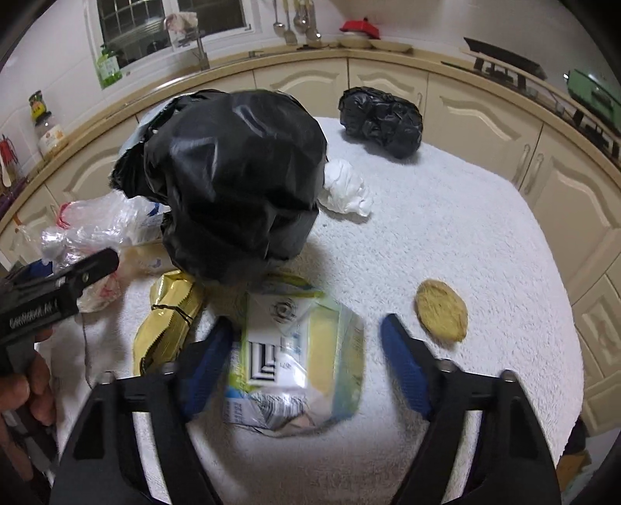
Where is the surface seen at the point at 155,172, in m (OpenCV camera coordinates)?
(-0.053, -0.030, 0.070)

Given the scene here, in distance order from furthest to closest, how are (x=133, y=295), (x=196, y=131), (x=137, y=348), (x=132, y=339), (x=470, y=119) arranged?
(x=470, y=119)
(x=133, y=295)
(x=132, y=339)
(x=137, y=348)
(x=196, y=131)

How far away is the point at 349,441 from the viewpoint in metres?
0.084

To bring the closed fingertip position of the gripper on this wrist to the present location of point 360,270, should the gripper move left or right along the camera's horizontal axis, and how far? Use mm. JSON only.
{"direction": "right", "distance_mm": 34}

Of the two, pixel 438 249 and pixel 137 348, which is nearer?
pixel 137 348

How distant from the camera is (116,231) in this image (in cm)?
15.3

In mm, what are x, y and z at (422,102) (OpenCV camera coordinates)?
(409, -531, 636)

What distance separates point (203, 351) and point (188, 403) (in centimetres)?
2.5

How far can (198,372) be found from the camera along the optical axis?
7.2cm

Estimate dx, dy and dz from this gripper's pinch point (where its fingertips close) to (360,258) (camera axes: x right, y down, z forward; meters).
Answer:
(0.035, -0.034, 0.022)

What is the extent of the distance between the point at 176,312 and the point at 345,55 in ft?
3.652

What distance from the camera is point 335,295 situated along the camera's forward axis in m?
0.136

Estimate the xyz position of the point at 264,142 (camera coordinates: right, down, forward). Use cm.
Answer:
(-1.2, -3.3, 6.5)

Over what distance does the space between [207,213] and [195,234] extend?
1.0cm

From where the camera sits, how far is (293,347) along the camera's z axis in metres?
0.093

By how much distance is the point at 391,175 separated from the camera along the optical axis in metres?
0.209

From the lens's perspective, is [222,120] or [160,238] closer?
[222,120]

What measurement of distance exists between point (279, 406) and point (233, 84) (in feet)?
2.957

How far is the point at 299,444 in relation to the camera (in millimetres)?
85

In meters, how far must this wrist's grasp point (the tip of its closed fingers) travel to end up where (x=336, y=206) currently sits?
0.086

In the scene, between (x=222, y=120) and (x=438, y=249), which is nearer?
(x=222, y=120)

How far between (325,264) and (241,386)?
0.293 ft

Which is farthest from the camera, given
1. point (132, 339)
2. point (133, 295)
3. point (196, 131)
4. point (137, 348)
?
point (133, 295)

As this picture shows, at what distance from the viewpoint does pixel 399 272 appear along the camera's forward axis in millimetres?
141

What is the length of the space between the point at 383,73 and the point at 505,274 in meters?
0.919

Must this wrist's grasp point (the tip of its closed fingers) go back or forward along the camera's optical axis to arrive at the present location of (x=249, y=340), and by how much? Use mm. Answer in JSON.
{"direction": "back", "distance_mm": 33}

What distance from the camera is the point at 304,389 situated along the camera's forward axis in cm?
8.4
